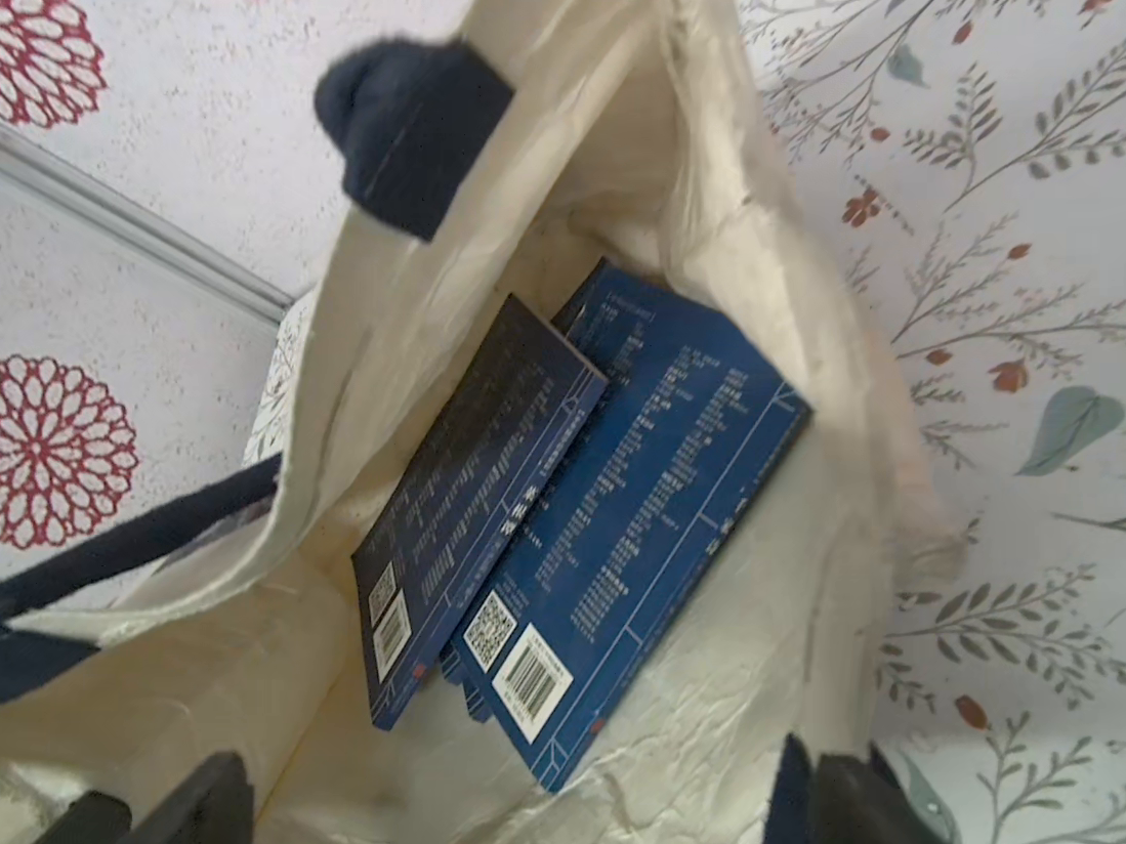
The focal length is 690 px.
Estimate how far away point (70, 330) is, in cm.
68.2
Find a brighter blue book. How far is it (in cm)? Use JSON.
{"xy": [634, 530], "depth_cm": 28.7}
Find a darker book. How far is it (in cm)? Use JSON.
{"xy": [474, 487], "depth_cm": 33.9}
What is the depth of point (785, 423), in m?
0.262
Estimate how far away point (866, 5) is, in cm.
35.2
